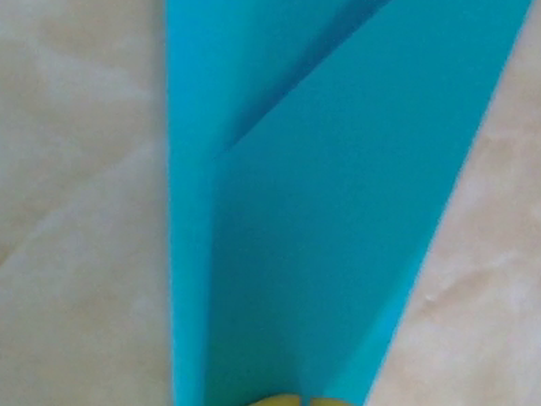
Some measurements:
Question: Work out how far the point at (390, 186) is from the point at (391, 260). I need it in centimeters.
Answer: 1.4 centimeters

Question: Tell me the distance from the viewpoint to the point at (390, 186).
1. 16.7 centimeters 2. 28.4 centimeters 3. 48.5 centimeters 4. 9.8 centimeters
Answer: 4

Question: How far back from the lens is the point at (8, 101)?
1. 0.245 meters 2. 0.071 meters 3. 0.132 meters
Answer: 2

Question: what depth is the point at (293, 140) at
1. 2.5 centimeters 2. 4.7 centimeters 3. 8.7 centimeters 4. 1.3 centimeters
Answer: 3

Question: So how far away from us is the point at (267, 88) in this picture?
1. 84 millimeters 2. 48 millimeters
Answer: 1

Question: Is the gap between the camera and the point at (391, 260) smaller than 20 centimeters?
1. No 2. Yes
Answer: 2

